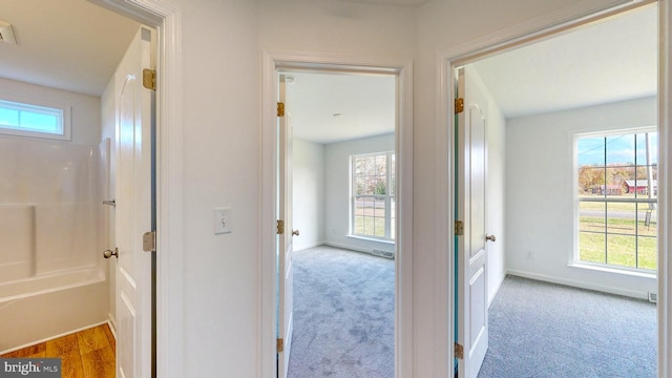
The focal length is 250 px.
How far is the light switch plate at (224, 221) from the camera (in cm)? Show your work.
Edge pixels: (222, 207), (222, 234)
Physical span ≈ 13.0 cm
Apparent span = 234 - 207 = 27 px
Depth = focal length * physical span / apparent span = 250 * 13.0 / 27 = 120.4 cm
